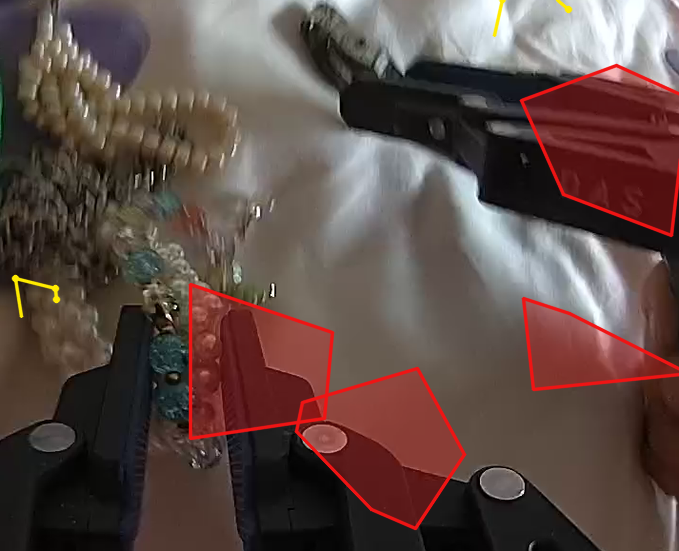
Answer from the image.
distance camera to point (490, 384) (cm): 17.2
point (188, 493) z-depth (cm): 12.5
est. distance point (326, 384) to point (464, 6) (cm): 18.9
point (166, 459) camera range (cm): 12.8
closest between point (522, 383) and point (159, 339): point (159, 339)
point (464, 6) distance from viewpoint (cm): 24.8
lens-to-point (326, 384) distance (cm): 15.1
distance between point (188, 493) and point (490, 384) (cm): 9.3
